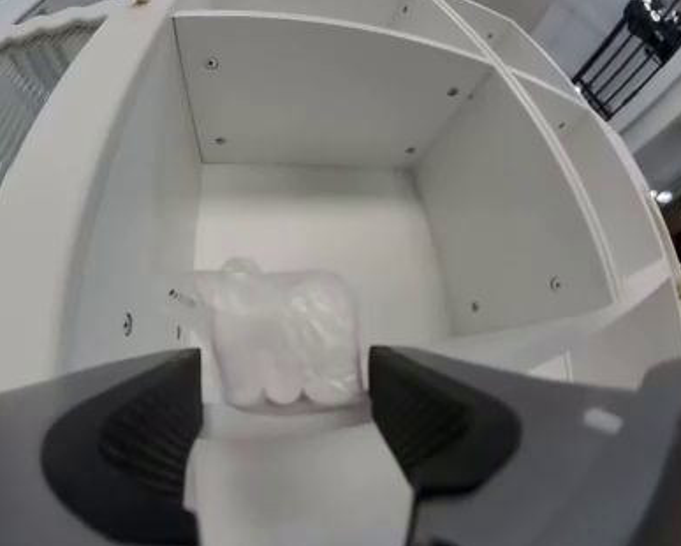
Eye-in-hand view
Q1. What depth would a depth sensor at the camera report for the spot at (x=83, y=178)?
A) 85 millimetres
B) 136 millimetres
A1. A

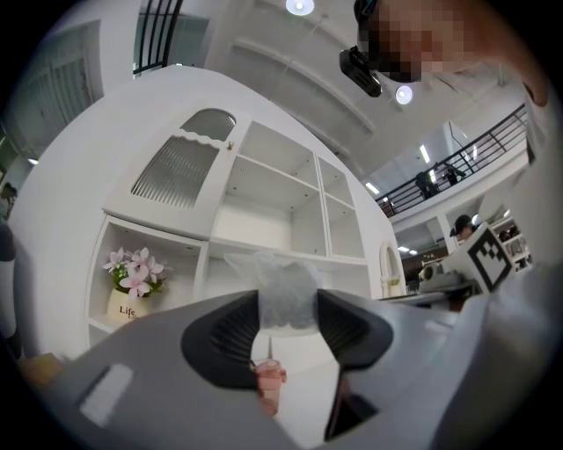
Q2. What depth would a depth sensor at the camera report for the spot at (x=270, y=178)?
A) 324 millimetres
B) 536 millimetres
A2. B

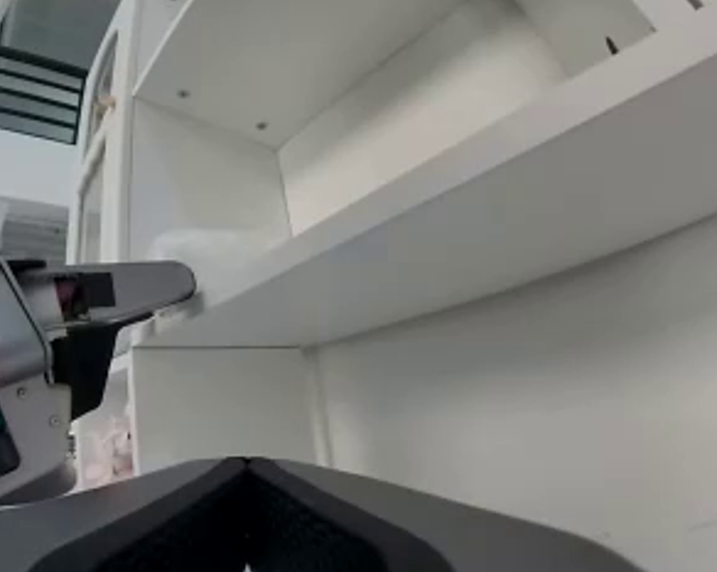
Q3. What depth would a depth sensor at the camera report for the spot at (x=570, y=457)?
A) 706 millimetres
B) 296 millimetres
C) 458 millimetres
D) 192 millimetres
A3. B

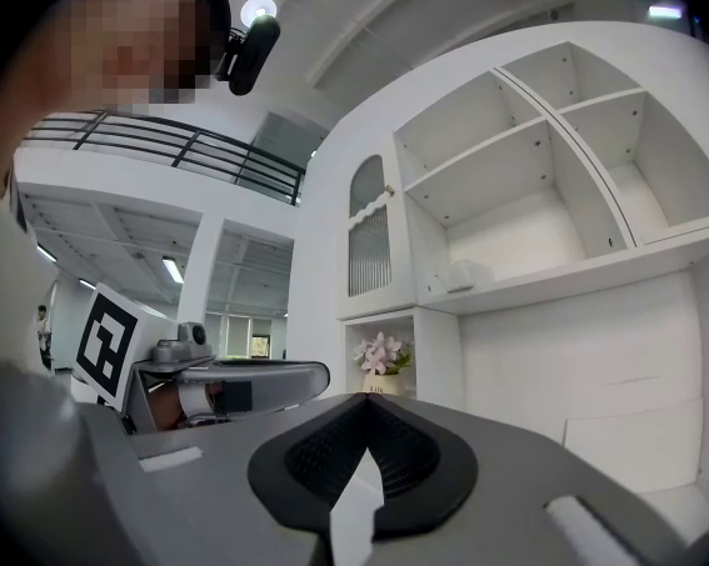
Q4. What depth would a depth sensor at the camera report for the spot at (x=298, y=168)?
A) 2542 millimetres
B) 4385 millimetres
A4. A

